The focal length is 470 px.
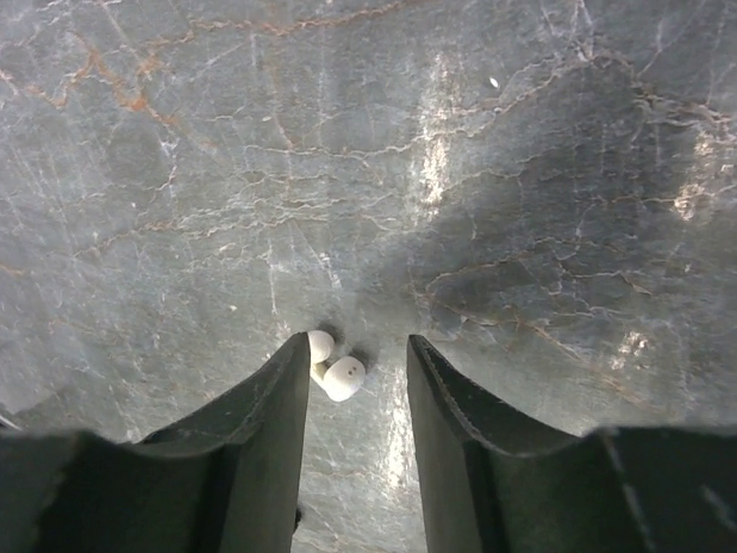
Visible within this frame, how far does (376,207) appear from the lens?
5.72 inches

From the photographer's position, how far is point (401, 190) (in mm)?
139

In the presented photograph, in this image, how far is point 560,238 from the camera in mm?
123

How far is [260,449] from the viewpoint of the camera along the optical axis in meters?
0.076

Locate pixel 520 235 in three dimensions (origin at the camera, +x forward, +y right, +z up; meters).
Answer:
(0.128, 0.042, 0.011)

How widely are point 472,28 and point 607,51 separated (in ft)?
0.103

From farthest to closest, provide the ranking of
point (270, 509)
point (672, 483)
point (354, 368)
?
point (354, 368) → point (270, 509) → point (672, 483)

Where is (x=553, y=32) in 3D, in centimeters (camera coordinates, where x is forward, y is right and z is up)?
(10.5, 4.2, 5.5)

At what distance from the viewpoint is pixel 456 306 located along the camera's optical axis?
0.146m

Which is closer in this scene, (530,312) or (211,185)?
(530,312)

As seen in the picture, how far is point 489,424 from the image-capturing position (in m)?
0.078

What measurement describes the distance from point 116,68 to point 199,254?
0.248 ft

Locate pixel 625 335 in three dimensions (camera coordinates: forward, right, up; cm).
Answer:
(12.6, 7.0, -1.6)

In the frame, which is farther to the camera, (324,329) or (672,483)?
(324,329)

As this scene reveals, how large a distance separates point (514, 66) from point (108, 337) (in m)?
0.247

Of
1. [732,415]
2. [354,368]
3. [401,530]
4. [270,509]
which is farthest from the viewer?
[401,530]

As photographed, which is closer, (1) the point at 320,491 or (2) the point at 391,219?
(2) the point at 391,219

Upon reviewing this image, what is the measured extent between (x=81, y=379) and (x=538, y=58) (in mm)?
317

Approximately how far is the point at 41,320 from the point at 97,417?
7.5 cm

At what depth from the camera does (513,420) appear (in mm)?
80

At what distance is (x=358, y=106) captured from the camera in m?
0.134

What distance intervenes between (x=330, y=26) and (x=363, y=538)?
0.711 ft

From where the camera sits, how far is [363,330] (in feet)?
0.552
